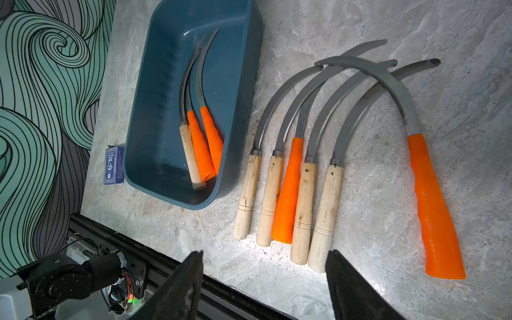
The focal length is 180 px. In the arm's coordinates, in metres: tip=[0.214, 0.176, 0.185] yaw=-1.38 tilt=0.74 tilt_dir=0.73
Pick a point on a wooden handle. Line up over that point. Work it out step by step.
Wooden handle: at (328, 207)
Spot straight below the gripper: (313, 217)
Gap right in the picture ≈ 0.020 m
Gap up in the picture ≈ 0.014 m
Picture right, in the arm's axes = (cos(yaw), sin(yaw)) = (cos(-1.38), sin(-1.38)) = (0.190, -0.982)
Picture up, in the arm's axes = (-sin(yaw), cos(yaw)) = (0.982, 0.190)
Move = gap right × picture right + gap up × picture up = 0.020 × (0.190, -0.982) + 0.014 × (0.982, 0.190) = (0.018, -0.017) m
Target = tip + move = (0.214, 0.176) + (0.018, -0.017) = (0.232, 0.159) m
Distance to move = √(0.018² + (-0.017)²) = 0.025 m
Lined up before moving (within 0.02 m)? 0.025 ≥ 0.02, so no
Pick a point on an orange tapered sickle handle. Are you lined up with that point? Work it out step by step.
Orange tapered sickle handle: at (207, 170)
Spot straight below the gripper: (313, 217)
Gap right in the picture ≈ -0.177 m
Gap up in the picture ≈ 0.064 m
Picture right, in the arm's axes = (cos(yaw), sin(yaw)) = (cos(-1.38), sin(-1.38)) = (0.190, -0.982)
Picture up, in the arm's axes = (-sin(yaw), cos(yaw)) = (0.982, 0.190)
Move = gap right × picture right + gap up × picture up = -0.177 × (0.190, -0.982) + 0.064 × (0.982, 0.190) = (0.029, 0.186) m
Target = tip + move = (0.214, 0.176) + (0.029, 0.186) = (0.243, 0.362) m
Distance to move = √(0.029² + 0.186²) = 0.188 m
Lined up (within 0.02 m)? 0.188 ≥ 0.02, so no
